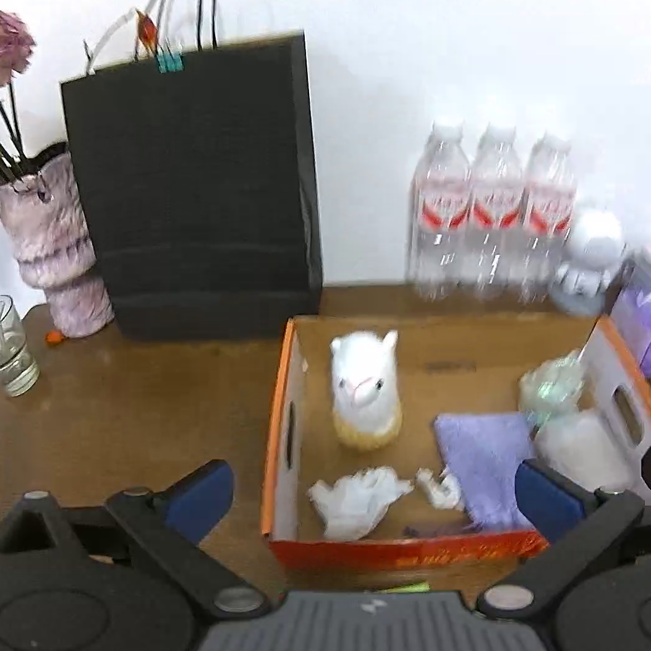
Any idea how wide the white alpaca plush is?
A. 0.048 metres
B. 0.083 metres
A. 0.048 metres
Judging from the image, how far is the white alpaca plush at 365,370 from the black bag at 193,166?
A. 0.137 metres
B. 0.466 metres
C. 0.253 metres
C. 0.253 metres
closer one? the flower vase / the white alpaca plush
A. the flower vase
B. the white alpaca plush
B. the white alpaca plush
